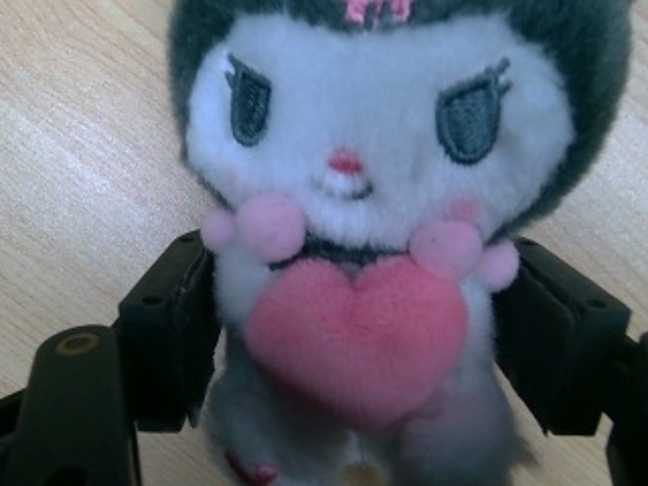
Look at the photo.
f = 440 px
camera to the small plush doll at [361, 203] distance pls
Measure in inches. 2.2 in.
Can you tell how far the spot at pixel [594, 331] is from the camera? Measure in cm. 6.6 cm.
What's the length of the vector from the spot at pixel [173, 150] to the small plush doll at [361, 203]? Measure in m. 0.067 m.
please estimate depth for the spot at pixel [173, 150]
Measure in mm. 105 mm.
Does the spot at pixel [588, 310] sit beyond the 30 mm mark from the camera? Yep.
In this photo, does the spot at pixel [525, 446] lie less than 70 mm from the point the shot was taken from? Nope.
